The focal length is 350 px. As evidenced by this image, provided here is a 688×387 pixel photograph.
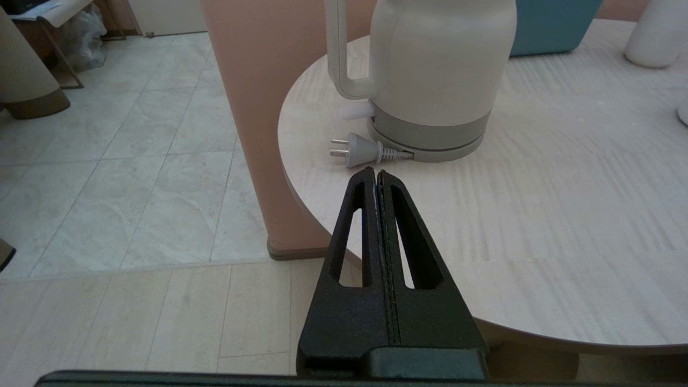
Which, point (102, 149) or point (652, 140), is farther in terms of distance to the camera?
point (102, 149)

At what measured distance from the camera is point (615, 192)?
381 millimetres

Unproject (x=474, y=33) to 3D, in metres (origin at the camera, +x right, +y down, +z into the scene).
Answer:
(0.115, -0.147, 0.311)

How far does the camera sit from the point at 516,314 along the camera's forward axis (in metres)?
0.271

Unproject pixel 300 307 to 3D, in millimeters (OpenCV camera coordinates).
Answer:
(-143, 342, 1089)

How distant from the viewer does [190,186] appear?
1.470 metres

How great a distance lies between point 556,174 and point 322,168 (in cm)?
26.8

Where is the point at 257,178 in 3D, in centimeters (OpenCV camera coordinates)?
(-23.9, -5.2, 94.0)

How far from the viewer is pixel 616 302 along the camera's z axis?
0.284m

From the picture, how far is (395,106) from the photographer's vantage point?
37.5 centimetres

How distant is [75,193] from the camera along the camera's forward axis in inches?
57.26

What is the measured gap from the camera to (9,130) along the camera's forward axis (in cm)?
178.7

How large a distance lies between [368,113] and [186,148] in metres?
1.450

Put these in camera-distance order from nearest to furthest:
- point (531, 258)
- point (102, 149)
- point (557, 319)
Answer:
point (557, 319)
point (531, 258)
point (102, 149)

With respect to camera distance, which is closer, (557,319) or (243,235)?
(557,319)

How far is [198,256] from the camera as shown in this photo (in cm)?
122.3

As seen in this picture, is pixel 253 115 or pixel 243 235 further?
pixel 243 235

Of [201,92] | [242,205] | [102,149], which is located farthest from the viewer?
[201,92]

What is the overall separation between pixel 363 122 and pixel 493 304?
0.901ft

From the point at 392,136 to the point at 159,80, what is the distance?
2.189m

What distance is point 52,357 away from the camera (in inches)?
39.40

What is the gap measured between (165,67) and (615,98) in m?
2.431

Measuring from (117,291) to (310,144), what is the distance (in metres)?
1.073
